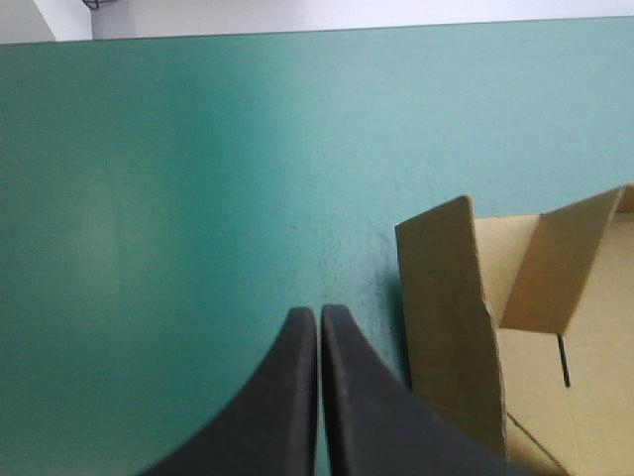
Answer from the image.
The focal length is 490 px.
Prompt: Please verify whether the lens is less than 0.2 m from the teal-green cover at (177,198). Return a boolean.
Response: false

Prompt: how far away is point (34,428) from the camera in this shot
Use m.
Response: 0.334 m

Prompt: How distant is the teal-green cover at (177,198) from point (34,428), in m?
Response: 0.192 m

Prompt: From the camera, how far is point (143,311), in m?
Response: 0.370 m

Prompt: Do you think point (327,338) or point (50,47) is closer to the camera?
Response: point (327,338)

